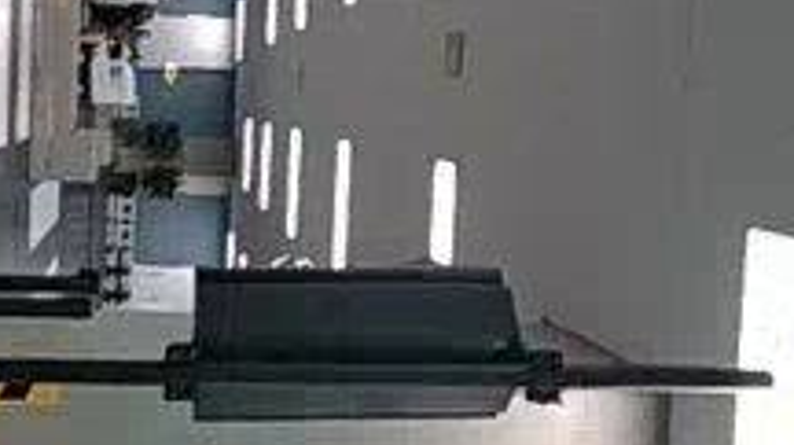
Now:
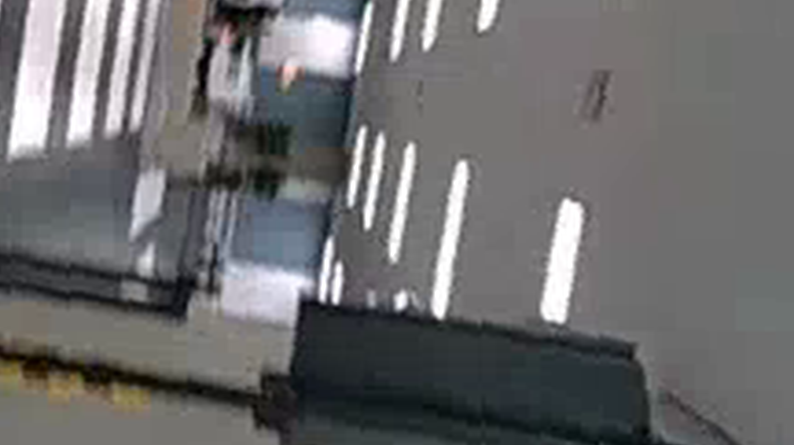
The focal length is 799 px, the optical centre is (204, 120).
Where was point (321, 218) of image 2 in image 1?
[220, 211]
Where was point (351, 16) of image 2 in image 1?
[225, 10]
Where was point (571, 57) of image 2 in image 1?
[429, 23]
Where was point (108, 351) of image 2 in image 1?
[19, 355]
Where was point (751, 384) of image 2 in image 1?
[611, 297]
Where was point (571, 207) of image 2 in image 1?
[445, 166]
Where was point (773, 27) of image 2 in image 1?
out of view
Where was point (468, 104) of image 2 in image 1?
[344, 80]
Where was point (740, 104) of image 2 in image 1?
[574, 48]
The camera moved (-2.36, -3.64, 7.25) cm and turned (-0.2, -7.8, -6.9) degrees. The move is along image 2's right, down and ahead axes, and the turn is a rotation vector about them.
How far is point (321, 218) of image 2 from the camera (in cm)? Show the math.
Match in image 1: (220, 211)
Lens distortion: small
Without the rotation = (220, 211) rotated by (0.2, 7.8, 6.9) degrees = (318, 217)
Disparity in x = 318 - 321 = -3 px, too small to triangulate
Depth ≈ 1038.2 cm
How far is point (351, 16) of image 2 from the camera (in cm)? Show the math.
Match in image 1: (225, 10)
Lens distortion: small
Without the rotation = (225, 10) rotated by (0.2, 7.8, 6.9) degrees = (348, 16)
Disparity in x = 348 - 351 = -3 px, too small to triangulate
Depth ≈ 1037.1 cm
